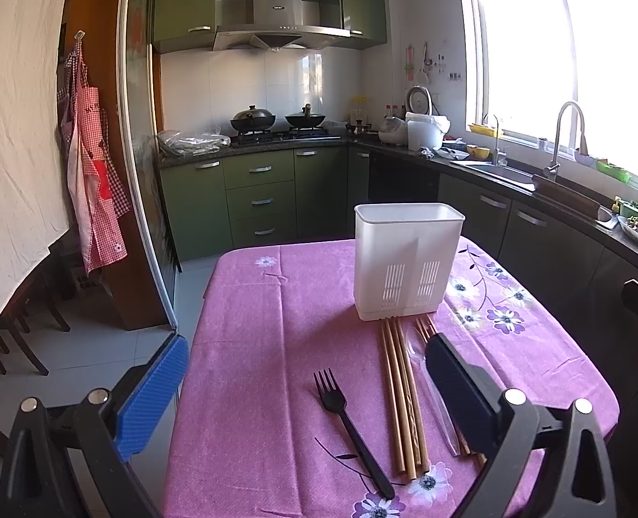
I'd like the distance from the camera to the surface at (93, 308). [m] A rough figure will do. 1.4
Could you estimate how far the pink flowered tablecloth located at (263, 325) is from the camera? [m] A rough figure will do. 0.4
Give me the range from the camera to the tiled floor located at (92, 353). [m] A rough figure will do. 1.1
More than 0.34 metres between the camera and the black plastic fork located at (351, 431)? Reply YES or NO. NO
Which one is more in the foreground, the white plastic utensil holder located at (407, 262) or the surface at (439, 58)? white plastic utensil holder located at (407, 262)
From this vantage point, how far off is the surface at (184, 77)? [m] A rough figure will do. 1.7
